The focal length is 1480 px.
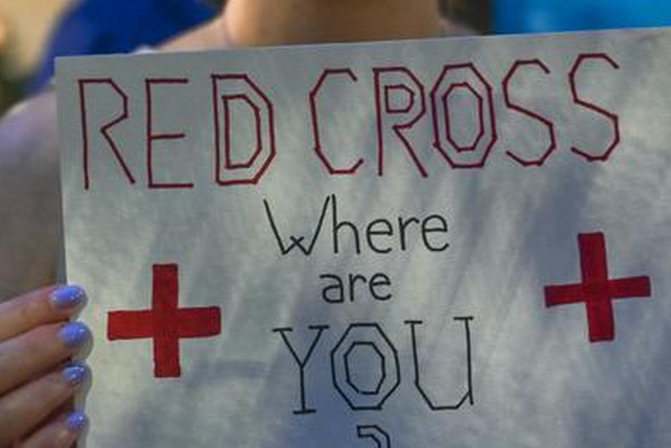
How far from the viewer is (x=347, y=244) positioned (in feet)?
3.89

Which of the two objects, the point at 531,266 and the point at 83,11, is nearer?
the point at 531,266

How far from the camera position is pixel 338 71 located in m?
1.20

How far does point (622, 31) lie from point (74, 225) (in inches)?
18.5

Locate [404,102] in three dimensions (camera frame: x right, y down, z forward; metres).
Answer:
(0.06, -0.10, 1.21)

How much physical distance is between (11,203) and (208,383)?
34cm

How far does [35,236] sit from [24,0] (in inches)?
596

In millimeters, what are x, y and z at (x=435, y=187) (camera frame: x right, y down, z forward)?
(81, -29, 1199)

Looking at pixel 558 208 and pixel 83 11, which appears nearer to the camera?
pixel 558 208

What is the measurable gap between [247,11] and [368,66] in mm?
332

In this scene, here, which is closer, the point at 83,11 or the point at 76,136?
the point at 76,136

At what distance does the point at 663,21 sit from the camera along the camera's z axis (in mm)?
2715

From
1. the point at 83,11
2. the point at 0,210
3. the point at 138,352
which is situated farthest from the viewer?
the point at 83,11

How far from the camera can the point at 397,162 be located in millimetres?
1203

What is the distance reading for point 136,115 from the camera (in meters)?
1.18

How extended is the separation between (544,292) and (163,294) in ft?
1.01

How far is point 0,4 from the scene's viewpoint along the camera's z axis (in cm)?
1612

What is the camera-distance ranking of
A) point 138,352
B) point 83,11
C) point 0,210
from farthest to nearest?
point 83,11 → point 0,210 → point 138,352

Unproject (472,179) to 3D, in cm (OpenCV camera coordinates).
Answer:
(11, -4, 120)

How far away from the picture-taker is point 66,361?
3.79 ft

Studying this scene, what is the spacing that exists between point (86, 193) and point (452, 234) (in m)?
0.29

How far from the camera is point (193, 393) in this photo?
3.84ft

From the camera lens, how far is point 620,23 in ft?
8.84
